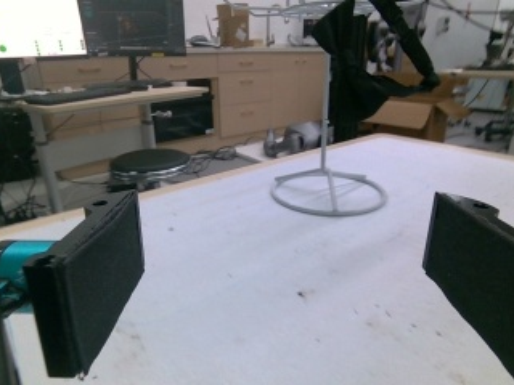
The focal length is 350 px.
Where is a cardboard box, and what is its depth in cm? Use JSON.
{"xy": [233, 18], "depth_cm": 299.5}
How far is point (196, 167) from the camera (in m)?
2.707
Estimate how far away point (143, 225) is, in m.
0.357
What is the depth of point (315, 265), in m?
0.285
